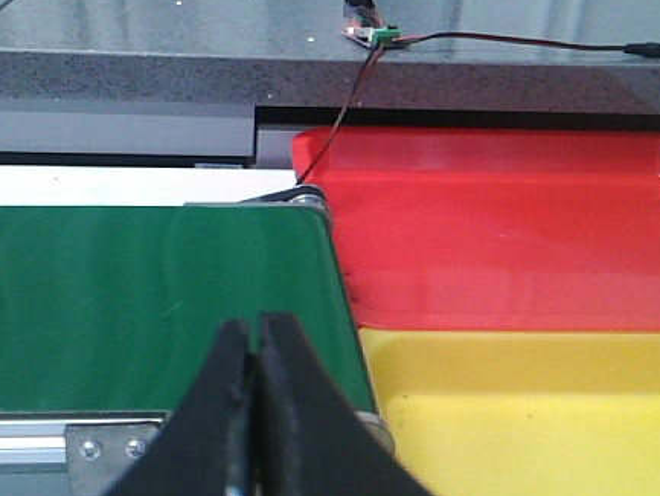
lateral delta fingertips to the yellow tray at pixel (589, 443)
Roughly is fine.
Right 149 mm
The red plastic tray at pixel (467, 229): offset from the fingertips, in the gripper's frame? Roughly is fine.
Right 144 mm / down 151 mm / forward 377 mm
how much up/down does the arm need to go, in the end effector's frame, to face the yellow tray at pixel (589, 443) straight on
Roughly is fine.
Down 166 mm
